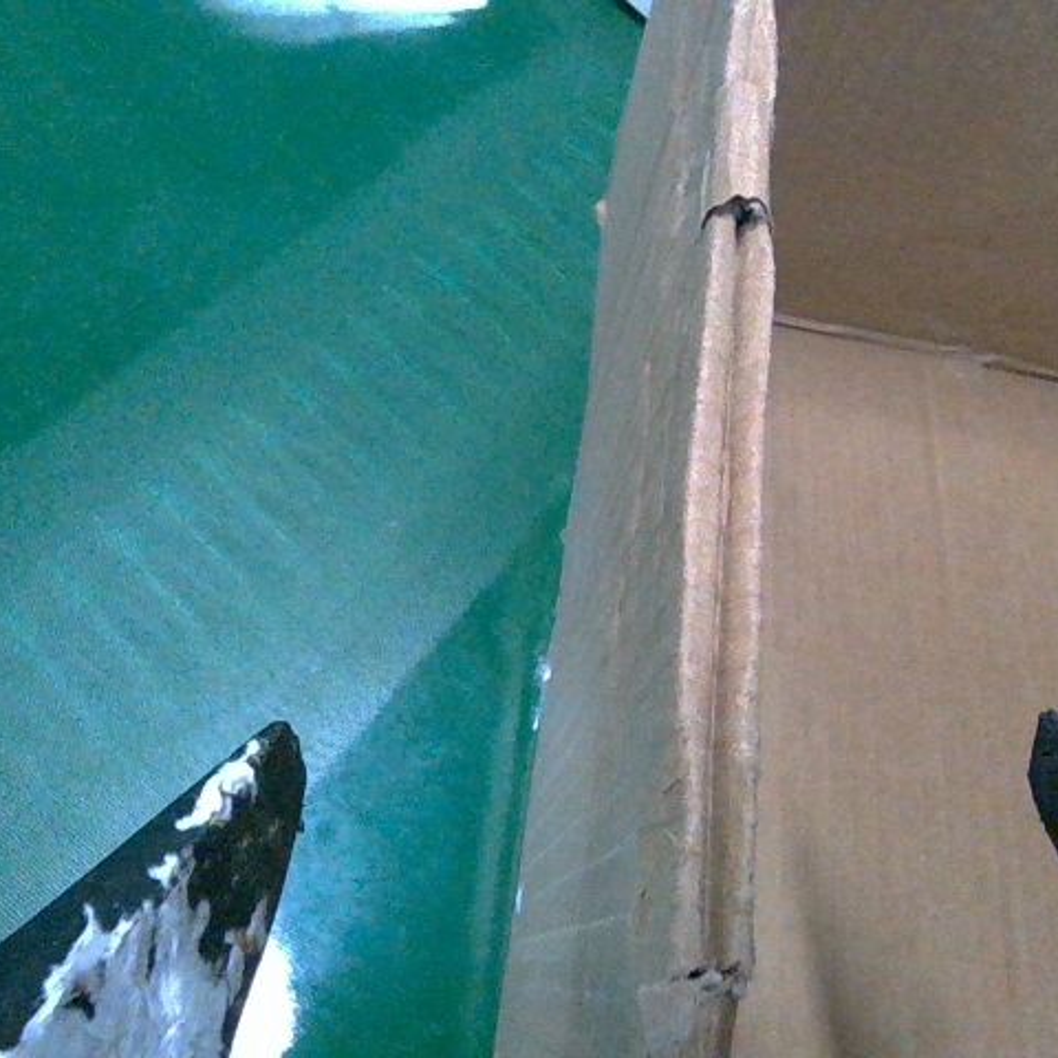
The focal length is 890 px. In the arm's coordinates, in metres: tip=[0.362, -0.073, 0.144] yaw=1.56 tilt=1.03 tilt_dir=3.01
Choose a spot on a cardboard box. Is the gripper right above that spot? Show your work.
Cardboard box: at (790, 858)
Going straight down, the gripper lands at: (680, 749)
Error right in the picture: about 0.082 m
Error up in the picture: about 0.015 m (as if seen from straight overhead; perspective puts the point's pixel below the landing spot)
Picture right, in the arm's axes = (cos(yaw), sin(yaw)) = (cos(1.56), sin(1.56)) = (0.011, 1.000)
Picture up, in the arm's axes = (-sin(yaw), cos(yaw)) = (-1.000, 0.011)
Move = error right * picture right + error up * picture up = 0.082 * (0.011, 1.000) + 0.015 * (-1.000, 0.011) = (-0.014, 0.082) m
Goal = tip + move = (0.362, -0.073) + (-0.014, 0.082) = (0.348, 0.009) m
Length of the move = sqrt((-0.014)^2 + 0.082^2) = 0.083 m
Lined up (within 0.02 m)? 0.083 >= 0.02, so no
